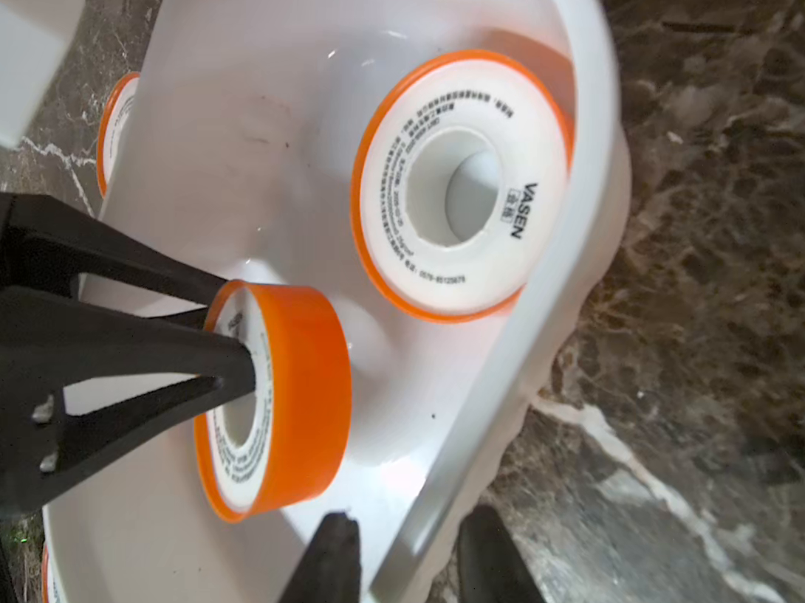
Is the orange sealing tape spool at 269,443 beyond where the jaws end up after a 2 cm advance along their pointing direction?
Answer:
Yes
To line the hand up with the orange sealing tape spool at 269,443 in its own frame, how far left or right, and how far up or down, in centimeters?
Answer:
Move 4.0 cm left and 2.1 cm down.
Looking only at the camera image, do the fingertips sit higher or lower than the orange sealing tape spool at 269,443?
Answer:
In the camera image, the fingertips appear lower than the orange sealing tape spool at 269,443.
